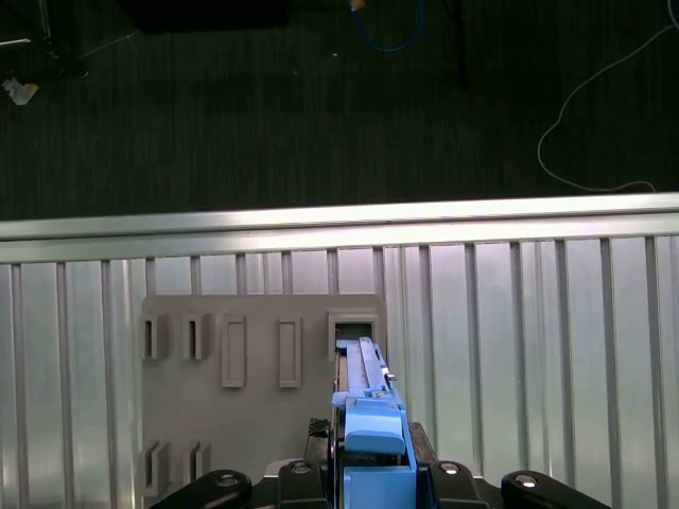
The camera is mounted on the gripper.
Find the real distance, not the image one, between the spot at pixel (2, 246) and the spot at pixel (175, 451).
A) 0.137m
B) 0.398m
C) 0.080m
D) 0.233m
D

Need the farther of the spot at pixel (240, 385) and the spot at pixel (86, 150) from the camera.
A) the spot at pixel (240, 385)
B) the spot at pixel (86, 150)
B

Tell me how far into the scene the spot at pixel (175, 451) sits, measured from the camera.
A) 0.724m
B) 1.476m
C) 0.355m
C

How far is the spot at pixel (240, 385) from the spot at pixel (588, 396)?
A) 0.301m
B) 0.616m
A

